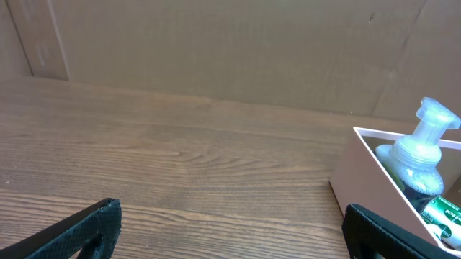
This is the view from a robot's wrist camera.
Q: From the wrist camera view, is the bottle located at x=408, y=158 on the gripper's left side? Answer yes or no.
A: No
Q: How far must the end effector move forward until its tips are level with the bottle located at x=408, y=158?
A: Approximately 138 millimetres
